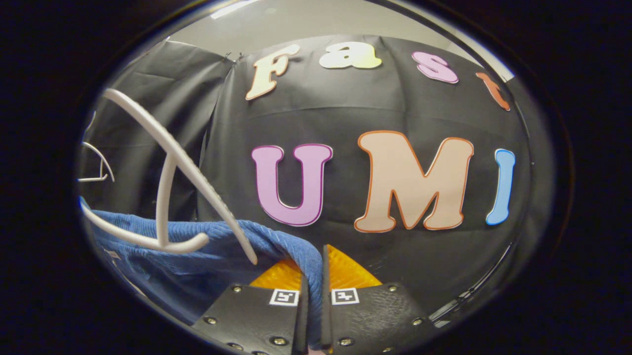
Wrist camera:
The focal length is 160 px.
Depth estimate for the surface at x=282, y=162, please.
Answer: 48 centimetres
Which of the surface at x=199, y=145 and the surface at x=394, y=106 is at the front, depth-wise?
Answer: The surface at x=394, y=106
How much further from the camera does the surface at x=413, y=126 appear to be than the surface at x=358, y=277?
Answer: 26 centimetres
How far from the camera would you say the surface at x=397, y=177 is?
Answer: 35 centimetres
